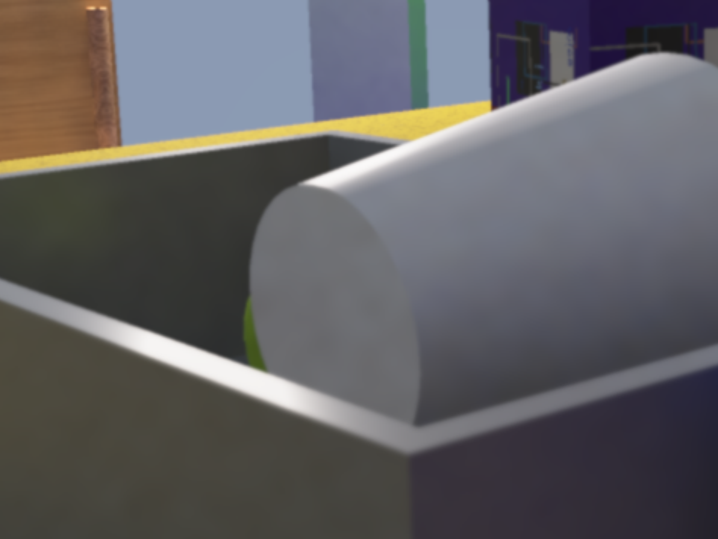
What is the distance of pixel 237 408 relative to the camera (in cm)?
27.0

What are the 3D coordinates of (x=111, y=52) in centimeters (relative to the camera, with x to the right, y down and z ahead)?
(-32.0, -28.1, 214.3)

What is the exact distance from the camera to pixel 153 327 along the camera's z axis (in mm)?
544

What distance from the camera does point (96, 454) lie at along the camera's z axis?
31.6 cm

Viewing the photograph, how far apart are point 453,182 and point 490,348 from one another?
36 millimetres

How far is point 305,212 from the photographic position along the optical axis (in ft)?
1.157

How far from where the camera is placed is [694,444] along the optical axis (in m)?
0.270

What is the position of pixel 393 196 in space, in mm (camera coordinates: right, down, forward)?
(7, -15, 341)

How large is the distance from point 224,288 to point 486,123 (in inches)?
8.11

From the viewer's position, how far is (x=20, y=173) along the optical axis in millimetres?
512

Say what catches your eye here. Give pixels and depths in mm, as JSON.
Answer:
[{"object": "cup", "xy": [529, 246], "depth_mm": 343}]

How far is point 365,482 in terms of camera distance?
0.798 ft

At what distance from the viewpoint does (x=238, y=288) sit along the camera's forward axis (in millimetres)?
562
